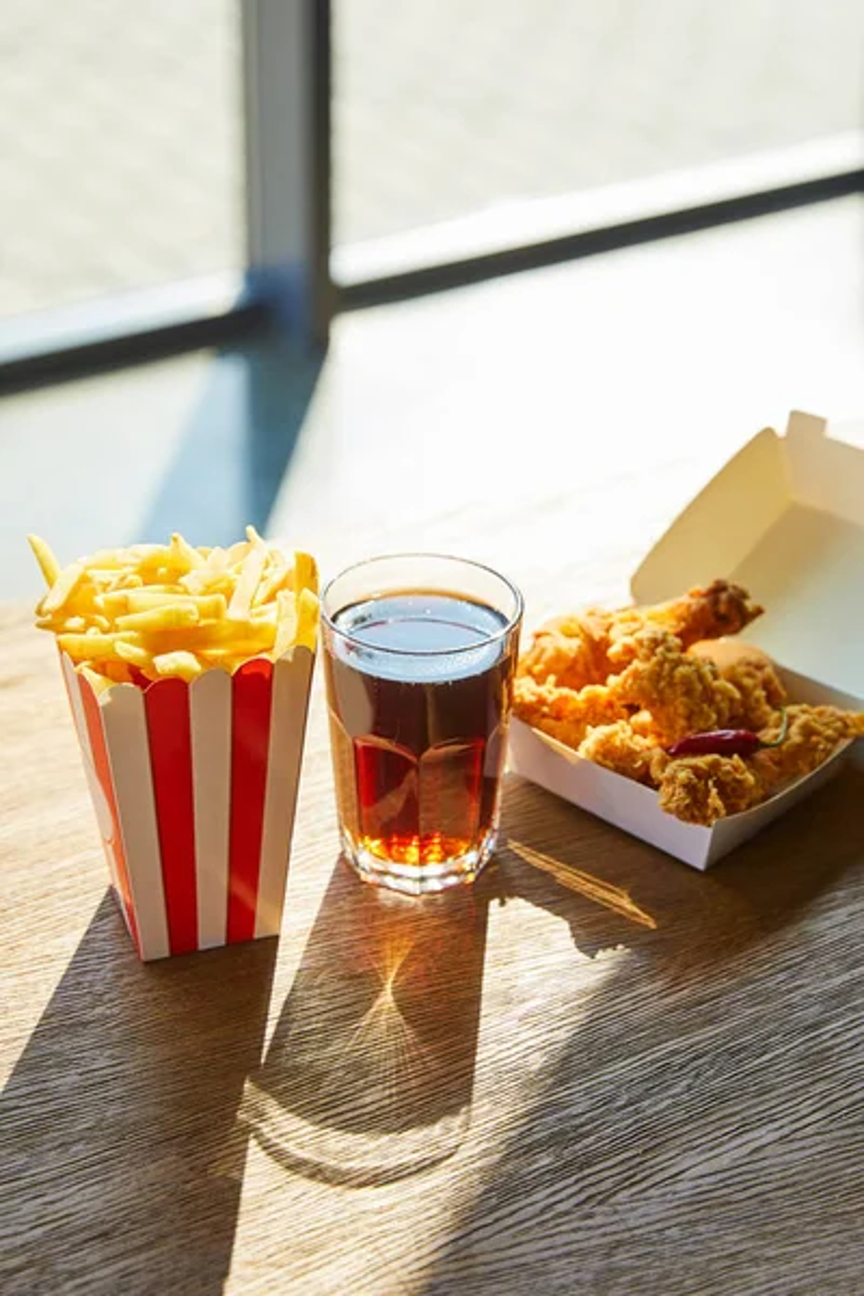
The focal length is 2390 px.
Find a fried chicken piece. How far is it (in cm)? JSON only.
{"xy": [616, 631], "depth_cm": 105.2}
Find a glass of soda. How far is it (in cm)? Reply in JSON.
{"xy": [417, 713], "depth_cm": 95.2}
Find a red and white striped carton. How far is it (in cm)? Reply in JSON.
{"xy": [197, 798], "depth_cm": 91.8}
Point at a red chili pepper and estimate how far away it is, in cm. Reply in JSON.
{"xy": [726, 741], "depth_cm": 101.0}
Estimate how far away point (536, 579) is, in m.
1.22
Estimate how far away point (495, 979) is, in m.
0.94
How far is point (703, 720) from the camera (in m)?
1.01
